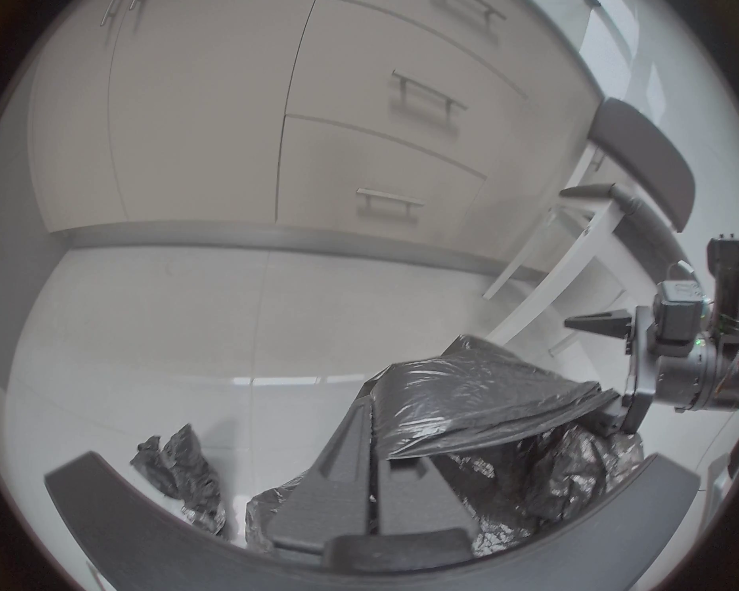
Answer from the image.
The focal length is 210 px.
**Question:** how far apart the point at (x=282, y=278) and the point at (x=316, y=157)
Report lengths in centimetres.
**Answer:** About 27.5 cm.

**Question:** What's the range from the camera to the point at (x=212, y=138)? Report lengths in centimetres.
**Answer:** About 24.5 cm.

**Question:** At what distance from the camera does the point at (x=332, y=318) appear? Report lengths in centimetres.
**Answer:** About 42.9 cm.

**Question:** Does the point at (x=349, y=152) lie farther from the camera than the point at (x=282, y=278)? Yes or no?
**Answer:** No.

